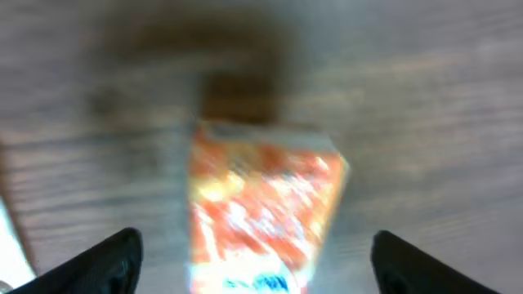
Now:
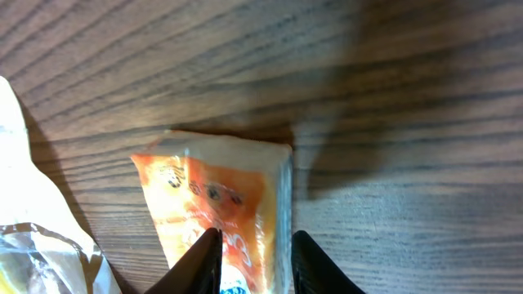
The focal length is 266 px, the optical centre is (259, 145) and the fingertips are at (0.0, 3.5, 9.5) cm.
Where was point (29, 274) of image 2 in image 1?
out of view
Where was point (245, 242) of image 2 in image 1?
[303, 223]
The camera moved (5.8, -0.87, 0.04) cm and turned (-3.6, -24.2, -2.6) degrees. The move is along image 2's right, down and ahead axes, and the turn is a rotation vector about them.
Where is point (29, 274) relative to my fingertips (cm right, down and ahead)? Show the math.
Same point in image 1: out of view, so can't triangulate
Depth ~ 16.1 cm
Right of the camera = (x - centre x) * depth / focal length = (29 - 259) * 16.1 / 266 = -13.9 cm
Down from the camera = (y - centre y) * depth / focal length = (274 - 145) * 16.1 / 266 = 7.8 cm
Offset = (right, down, depth) - fingertips = (-13.9, 7.8, 16.1) - (0.0, 3.5, 9.5) = (-13.9, 4.3, 6.6) cm
Is that point where the fingertips would close? no
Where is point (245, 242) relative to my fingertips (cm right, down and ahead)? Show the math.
Same point in image 1: (303, 223)
Lens distortion: small
Without the rotation = (303, 223) rotated by (3.6, 24.2, 2.6) degrees = (429, 222)
Shift in x = 429 - 245 = 184 px
Pixels from centre = 429 - 259 = 170 px
Depth = (focal length * move right - pixels from centre * move ahead) / shift = (266 * 5.8 - 170 * 0.04) / 184 = (1542.8 - 6.8) / 184 = 1536 / 184 = 8.3 cm
Right of the camera = (x - centre x) * depth / focal length = (245 - 259) * 8.3 / 266 = -0.4 cm
Down from the camera = (y - centre y) * depth / focal length = (242 - 145) * 8.3 / 266 = 3.0 cm
Offset = (right, down, depth) - fingertips = (-0.4, 3.0, 8.3) - (0.0, 3.5, 9.5) = (-0.4, -0.5, -1.2) cm
Is that point where the fingertips would close? yes
